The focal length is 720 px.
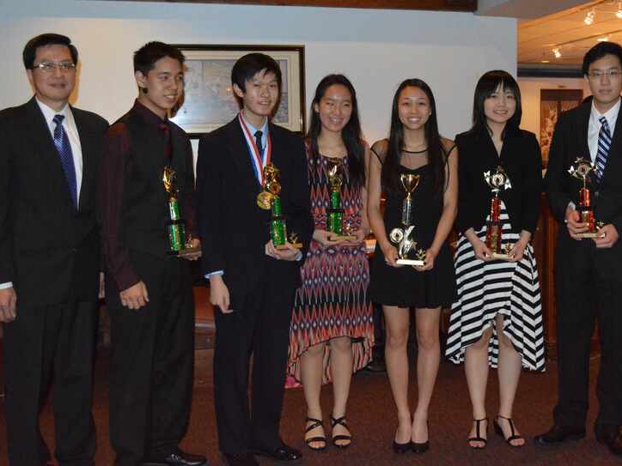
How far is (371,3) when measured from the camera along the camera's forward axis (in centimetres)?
548

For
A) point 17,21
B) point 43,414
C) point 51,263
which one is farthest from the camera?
point 17,21

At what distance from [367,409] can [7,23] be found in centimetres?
360

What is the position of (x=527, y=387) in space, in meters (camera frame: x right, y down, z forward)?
(1.27, 0.91, 4.19)

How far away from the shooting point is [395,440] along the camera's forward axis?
328cm

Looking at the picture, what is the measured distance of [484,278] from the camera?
3.17 m

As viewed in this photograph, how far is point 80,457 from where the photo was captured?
2981 millimetres

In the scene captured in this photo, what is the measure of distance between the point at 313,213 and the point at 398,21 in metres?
2.98

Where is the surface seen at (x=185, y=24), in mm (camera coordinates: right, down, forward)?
(-907, -1516, 5234)

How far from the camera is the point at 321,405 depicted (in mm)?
3992

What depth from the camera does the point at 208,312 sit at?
14.5ft

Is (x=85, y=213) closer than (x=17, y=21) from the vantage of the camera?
Yes

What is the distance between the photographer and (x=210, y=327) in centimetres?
433

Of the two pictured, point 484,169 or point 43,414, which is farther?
point 43,414

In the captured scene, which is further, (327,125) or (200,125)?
(200,125)

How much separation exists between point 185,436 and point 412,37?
11.6ft

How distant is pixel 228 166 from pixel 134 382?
3.09ft

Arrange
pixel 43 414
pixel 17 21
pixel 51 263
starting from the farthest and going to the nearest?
pixel 17 21 > pixel 43 414 > pixel 51 263

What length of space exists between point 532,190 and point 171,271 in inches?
62.8

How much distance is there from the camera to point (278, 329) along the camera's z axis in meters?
3.03

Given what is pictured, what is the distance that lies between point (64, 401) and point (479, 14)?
4.31 metres

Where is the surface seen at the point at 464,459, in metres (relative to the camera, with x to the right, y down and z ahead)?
(0.68, 1.01, 3.17)

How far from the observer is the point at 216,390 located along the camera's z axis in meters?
3.01
